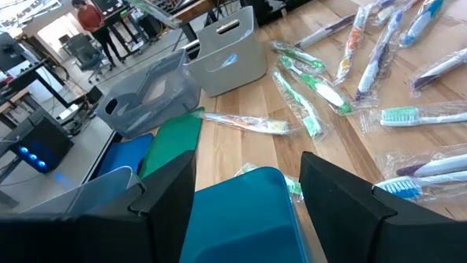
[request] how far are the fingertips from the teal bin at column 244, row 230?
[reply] approx. 5.8 inches
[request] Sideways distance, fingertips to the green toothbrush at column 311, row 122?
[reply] 3.5 inches right
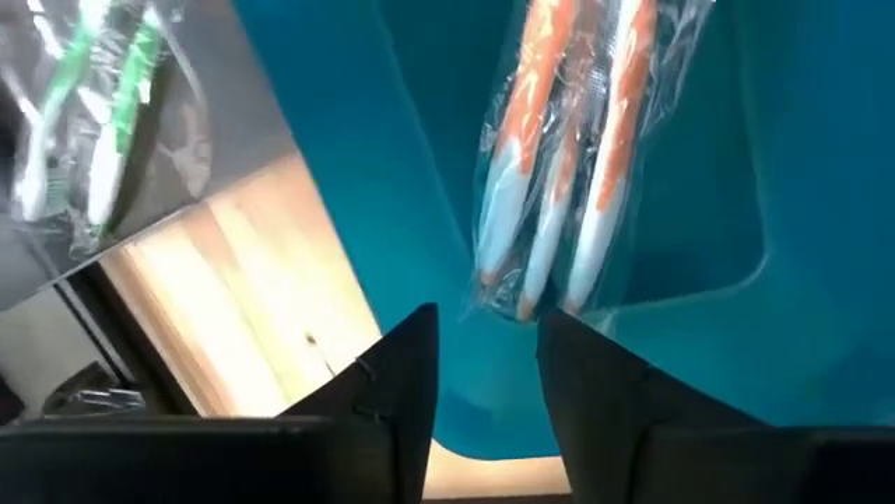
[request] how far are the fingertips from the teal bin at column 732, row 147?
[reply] approx. 4.3 inches
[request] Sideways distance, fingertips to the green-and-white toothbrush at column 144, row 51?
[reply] 5.4 inches left
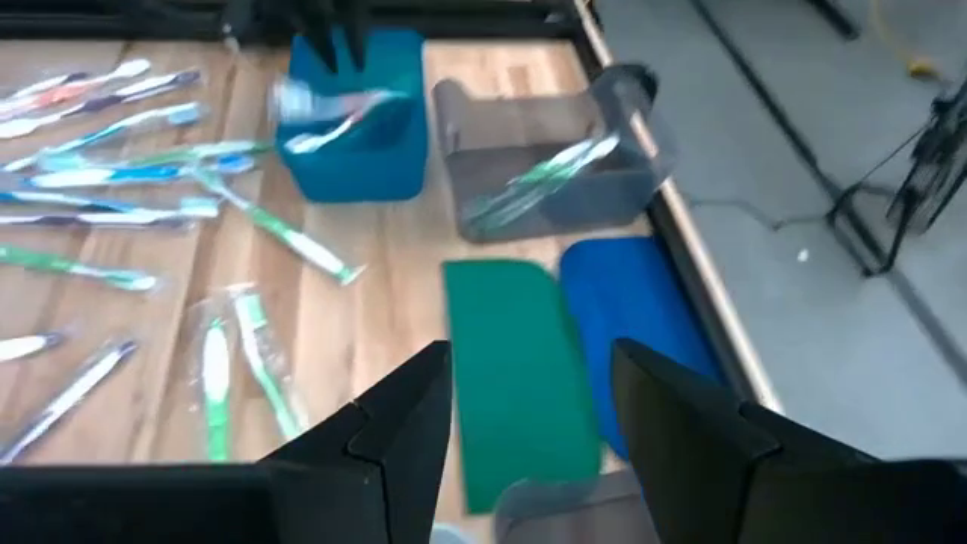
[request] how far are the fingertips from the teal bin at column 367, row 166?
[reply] approx. 13.6 inches
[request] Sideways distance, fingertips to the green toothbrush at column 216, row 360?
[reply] 8.4 inches left
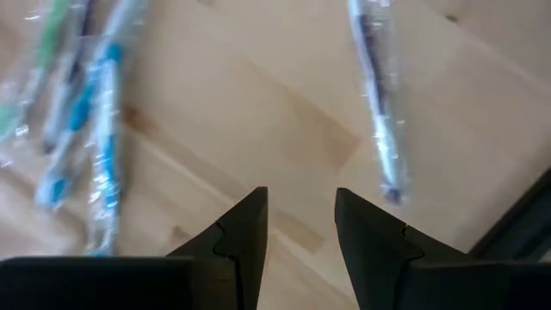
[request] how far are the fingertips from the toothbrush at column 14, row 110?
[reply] approx. 9.8 inches
